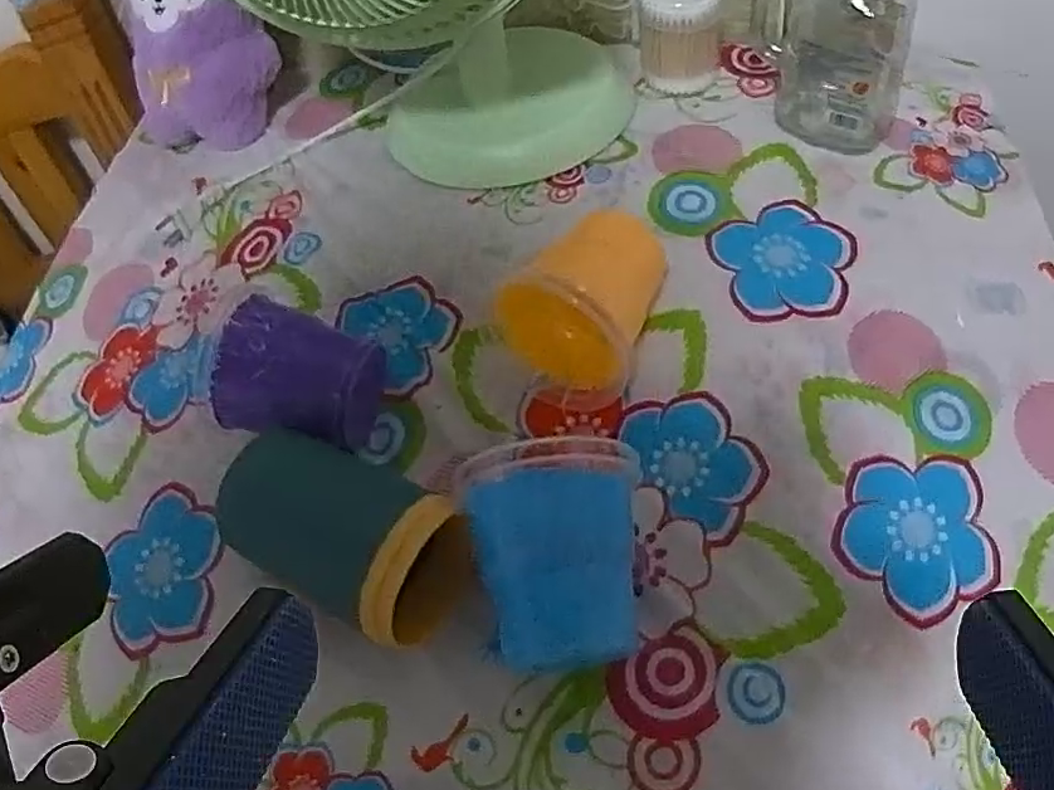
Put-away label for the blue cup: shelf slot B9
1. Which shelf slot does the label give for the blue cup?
The label gives shelf slot B9.
2. how far away is the dark green cup near 341,536 from the blue cup near 551,557
Reply in plain English.
Somewhere around 8.7 cm.
3. Please work out how wide the blue cup near 551,557 is. Reply in plain English.
6.2 cm or so.
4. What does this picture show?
Several colourful cups sit on a flower-patterned tablecloth, with a pale green fan, a purple plush toy and clear containers behind them and gripper parts at the edges.
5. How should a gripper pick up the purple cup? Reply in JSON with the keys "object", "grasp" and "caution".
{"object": "purple cup", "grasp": "close the jaws across its sides, around the middle of the body", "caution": "squeeze gently and avoid knocking the neighbouring cup"}
6. Tell me the actual length of the blue cup near 551,557. Reply in plain English.
I make the blue cup near 551,557 about 8.7 cm.
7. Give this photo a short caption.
Colourful cups on a floral tablecloth
